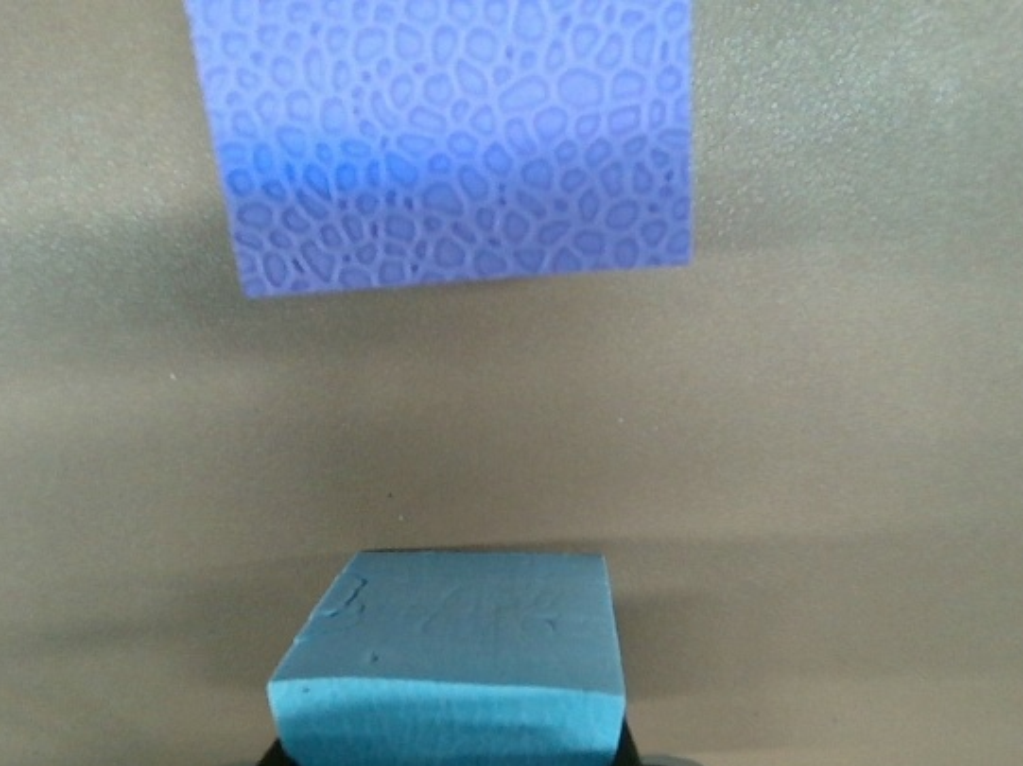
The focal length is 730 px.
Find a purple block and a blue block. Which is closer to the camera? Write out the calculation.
Purple block: pixel (462, 144), depth ≈ 8.6 cm
Blue block: pixel (449, 740), depth ≈ 12.0 cm
Compare the depths: 8.6 < 12.0
Closer: purple block
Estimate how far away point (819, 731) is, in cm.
18.2
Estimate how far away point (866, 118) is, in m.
0.14
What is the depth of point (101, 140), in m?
0.14
